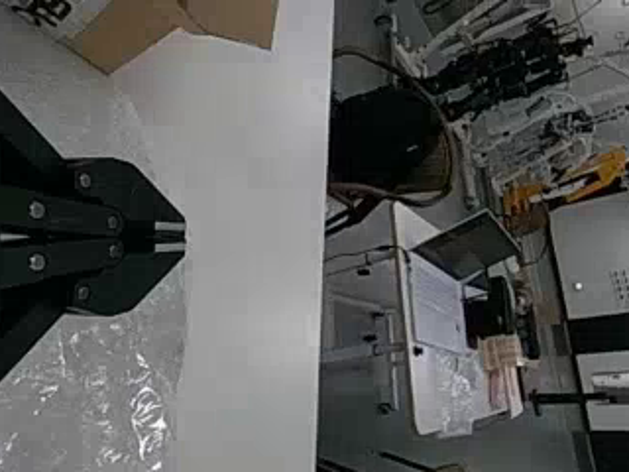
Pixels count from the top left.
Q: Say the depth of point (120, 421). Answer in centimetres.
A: Approximately 34.6 centimetres.
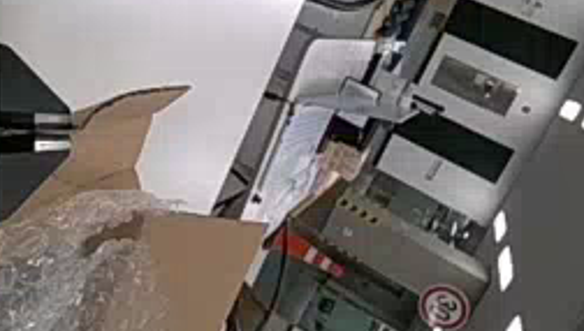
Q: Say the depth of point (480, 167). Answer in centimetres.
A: Approximately 981.3 centimetres.
